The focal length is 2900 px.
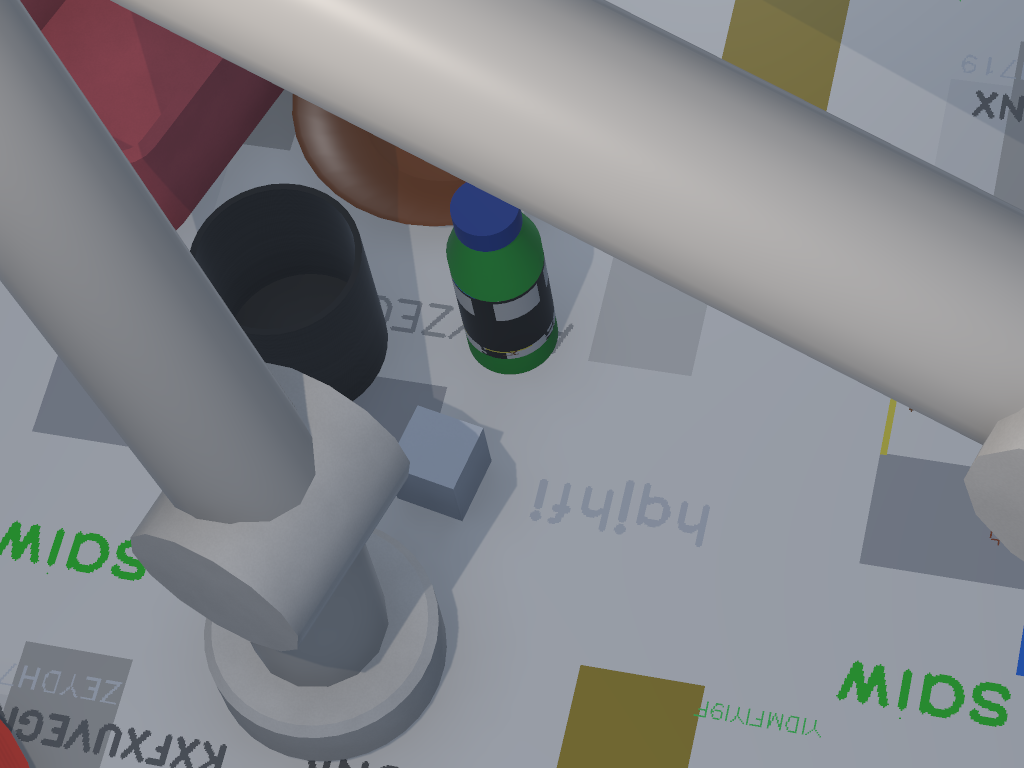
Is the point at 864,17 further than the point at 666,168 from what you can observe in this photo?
Yes

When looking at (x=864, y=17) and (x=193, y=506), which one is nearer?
(x=193, y=506)

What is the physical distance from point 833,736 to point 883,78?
0.336 meters

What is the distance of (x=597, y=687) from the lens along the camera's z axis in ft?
4.102

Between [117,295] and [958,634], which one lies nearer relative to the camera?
[117,295]

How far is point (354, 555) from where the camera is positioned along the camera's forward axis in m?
1.138

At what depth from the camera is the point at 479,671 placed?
1260 millimetres

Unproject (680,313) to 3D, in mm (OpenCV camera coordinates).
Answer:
(78, -32, 1334)

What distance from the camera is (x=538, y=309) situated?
129.1cm

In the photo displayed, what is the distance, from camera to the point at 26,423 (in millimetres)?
1344

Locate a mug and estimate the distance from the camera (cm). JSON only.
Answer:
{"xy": [293, 278], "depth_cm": 136.1}

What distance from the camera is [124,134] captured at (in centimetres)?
141.2

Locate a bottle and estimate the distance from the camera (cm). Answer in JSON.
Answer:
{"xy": [500, 283], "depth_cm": 125.9}

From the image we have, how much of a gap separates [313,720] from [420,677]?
0.160 ft

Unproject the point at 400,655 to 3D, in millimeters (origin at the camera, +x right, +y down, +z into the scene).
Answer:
(-47, 115, 1229)

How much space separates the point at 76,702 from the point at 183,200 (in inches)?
9.93

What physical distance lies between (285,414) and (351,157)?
316 mm

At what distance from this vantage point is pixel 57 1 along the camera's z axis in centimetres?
144.9

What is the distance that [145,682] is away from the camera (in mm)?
1275
